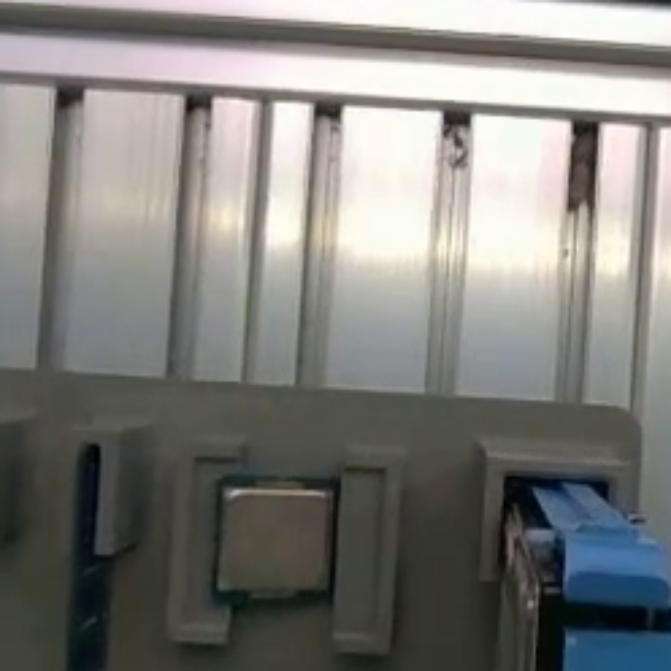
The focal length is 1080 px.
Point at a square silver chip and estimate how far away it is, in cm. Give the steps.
Position in the image: (277, 526)
Opposite edges: (272, 597), (277, 483)
Size in pixels = √((277 - 272)² + (597 - 483)²) = 114 px
True size ≈ 3.3 cm
Distance = focal length · true size / size in pixels = 1080 · 3.3 / 114 = 31.3 cm
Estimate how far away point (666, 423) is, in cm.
33.1
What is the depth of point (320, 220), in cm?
33.6
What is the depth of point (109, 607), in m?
0.318
